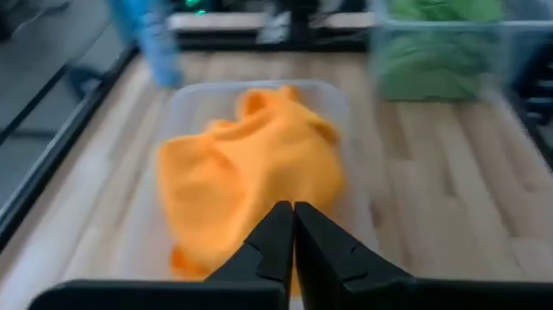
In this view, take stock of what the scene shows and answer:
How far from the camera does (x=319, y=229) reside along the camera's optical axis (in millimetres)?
81

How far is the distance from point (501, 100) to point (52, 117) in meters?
2.302

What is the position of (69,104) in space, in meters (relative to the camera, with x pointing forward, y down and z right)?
(2.076, -0.332, -1.358)

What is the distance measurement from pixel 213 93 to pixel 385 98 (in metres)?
0.341

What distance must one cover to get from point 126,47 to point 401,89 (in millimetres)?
589

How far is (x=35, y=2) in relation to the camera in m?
3.210

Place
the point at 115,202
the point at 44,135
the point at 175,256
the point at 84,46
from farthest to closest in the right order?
the point at 84,46
the point at 44,135
the point at 115,202
the point at 175,256

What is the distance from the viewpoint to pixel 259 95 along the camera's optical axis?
0.311m

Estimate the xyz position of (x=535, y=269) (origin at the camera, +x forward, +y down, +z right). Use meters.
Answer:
(0.368, 0.129, 0.291)

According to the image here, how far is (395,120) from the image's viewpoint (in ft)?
1.791

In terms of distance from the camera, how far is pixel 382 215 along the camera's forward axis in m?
0.421

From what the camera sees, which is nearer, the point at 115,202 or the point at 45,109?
the point at 115,202

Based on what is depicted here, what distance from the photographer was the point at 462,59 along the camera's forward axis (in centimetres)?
51.7

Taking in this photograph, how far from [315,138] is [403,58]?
0.349 metres

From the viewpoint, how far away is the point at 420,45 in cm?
50.7

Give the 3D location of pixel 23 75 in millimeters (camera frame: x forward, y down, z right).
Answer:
(2360, -598, -1900)

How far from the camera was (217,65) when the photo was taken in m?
0.682

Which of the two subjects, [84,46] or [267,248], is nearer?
[267,248]

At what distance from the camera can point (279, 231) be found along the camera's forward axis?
7.9 centimetres

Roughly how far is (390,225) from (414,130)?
0.626 ft

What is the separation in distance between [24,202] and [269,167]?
0.399m

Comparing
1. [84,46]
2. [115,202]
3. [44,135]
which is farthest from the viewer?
[84,46]
